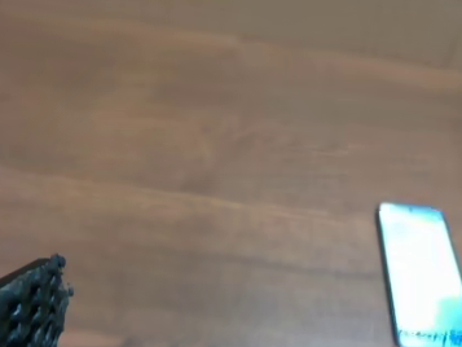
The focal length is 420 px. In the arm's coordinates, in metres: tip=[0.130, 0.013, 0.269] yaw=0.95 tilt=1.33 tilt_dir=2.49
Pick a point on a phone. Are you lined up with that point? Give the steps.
Phone: at (436, 329)
Where the gripper would land if lowered straight down: below the image
Offset right in the image ≈ 0.196 m
Offset up in the image ≈ 0.125 m
Image right, in the arm's axes = (cos(yaw), sin(yaw)) = (cos(0.95), sin(0.95)) = (0.582, 0.813)
Image up, in the arm's axes = (-sin(yaw), cos(yaw)) = (-0.813, 0.582)
Move = offset right × image right + offset up × image up = 0.196 × (0.582, 0.813) + 0.125 × (-0.813, 0.582) = (0.012, 0.232) m
Target = tip + move = (0.130, 0.013) + (0.012, 0.232) = (0.142, 0.245) m
Length of the move = √(0.012² + 0.232²) = 0.232 m
Lined up (within 0.02 m)? 0.232 ≥ 0.02, so no
